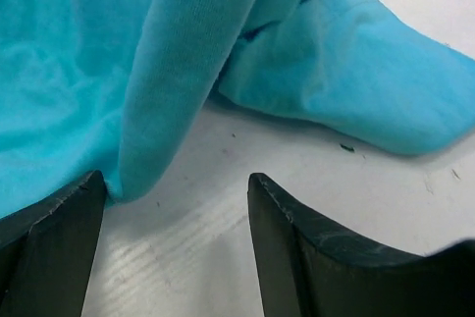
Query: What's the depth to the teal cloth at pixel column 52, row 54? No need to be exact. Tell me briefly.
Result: 18 centimetres.
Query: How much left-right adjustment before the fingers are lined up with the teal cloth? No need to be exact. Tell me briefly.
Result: About 6 centimetres to the left.
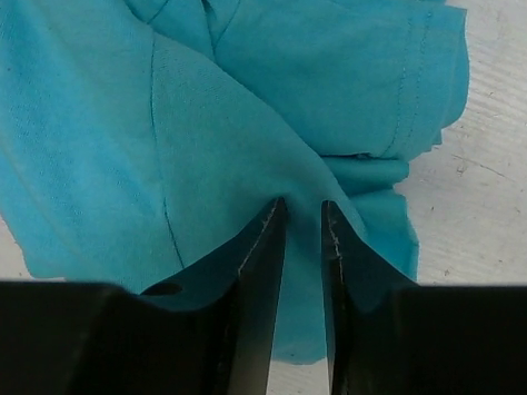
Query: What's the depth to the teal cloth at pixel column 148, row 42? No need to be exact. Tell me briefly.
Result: 13 centimetres.
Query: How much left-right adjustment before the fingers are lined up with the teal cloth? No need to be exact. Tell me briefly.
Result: About 5 centimetres to the left.
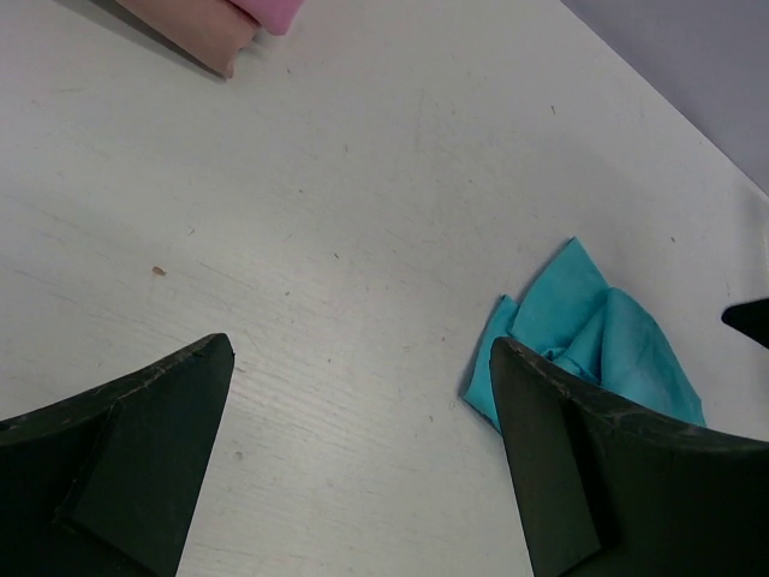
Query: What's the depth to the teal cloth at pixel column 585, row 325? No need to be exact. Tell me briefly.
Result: 39 centimetres.
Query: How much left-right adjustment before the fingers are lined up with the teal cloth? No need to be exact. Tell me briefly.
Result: About 18 centimetres to the right.
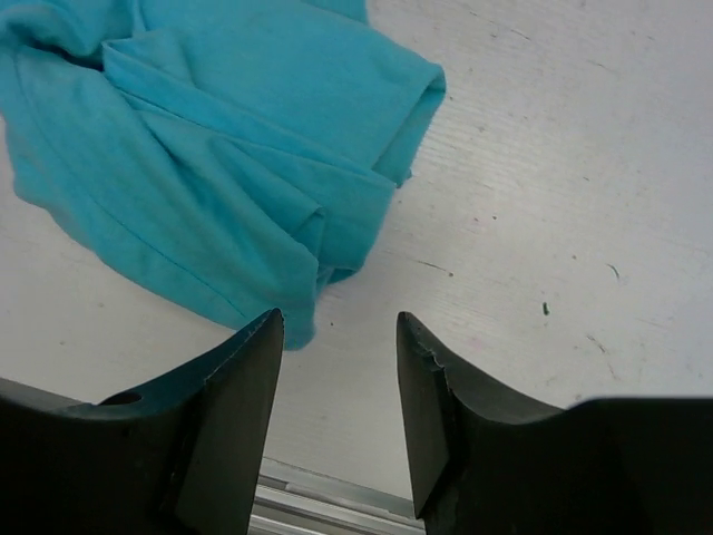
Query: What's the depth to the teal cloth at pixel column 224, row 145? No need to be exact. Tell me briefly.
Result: 17 centimetres.
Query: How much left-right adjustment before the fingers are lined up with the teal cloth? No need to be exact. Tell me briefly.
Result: About 5 centimetres to the left.
